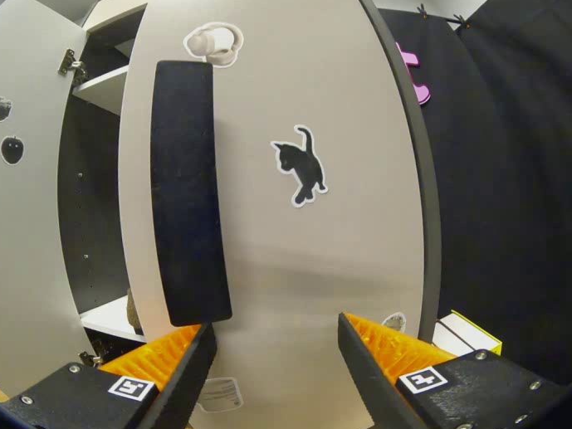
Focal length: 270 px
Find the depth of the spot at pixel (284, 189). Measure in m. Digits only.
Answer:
0.162
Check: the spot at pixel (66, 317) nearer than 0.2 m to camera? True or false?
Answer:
False
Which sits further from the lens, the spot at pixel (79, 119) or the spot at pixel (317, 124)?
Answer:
spot at pixel (79, 119)
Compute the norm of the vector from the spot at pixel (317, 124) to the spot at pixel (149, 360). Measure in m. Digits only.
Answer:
0.185
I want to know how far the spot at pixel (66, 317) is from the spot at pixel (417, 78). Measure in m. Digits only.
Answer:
1.130
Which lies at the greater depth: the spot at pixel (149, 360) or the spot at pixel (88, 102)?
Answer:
spot at pixel (88, 102)
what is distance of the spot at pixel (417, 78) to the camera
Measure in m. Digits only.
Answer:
0.696
